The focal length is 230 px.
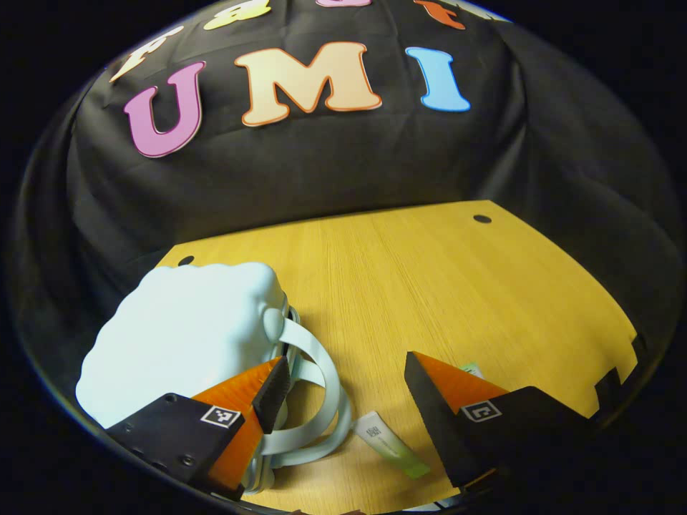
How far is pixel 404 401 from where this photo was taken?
19.6 centimetres

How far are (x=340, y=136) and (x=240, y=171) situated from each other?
10.76 inches

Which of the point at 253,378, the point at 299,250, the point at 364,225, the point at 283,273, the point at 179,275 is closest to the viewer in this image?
the point at 253,378

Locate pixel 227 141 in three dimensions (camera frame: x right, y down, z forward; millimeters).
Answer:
(-287, -330, 452)

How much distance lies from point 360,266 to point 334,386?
282 millimetres

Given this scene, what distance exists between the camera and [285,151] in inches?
19.70

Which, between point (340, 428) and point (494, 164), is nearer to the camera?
point (340, 428)

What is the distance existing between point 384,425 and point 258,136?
0.652 m

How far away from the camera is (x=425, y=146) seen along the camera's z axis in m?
0.533

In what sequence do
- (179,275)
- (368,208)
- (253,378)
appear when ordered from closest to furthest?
(253,378)
(179,275)
(368,208)

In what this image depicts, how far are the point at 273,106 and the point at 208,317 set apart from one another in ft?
1.766

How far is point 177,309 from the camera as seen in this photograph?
0.153 metres

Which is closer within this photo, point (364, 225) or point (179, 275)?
point (179, 275)

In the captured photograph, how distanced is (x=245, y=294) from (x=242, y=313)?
20 mm

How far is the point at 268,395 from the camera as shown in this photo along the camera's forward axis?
0.096 metres

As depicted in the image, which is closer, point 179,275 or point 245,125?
point 179,275

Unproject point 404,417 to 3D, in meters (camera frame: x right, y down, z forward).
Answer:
(0.064, 0.189, 0.178)

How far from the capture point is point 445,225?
516 mm

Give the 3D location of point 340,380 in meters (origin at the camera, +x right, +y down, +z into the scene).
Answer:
(-0.004, 0.160, 0.229)

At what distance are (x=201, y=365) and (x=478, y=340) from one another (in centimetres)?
30.5

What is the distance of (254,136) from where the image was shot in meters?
0.459

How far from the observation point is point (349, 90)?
0.422 metres

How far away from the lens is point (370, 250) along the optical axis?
1.501 feet
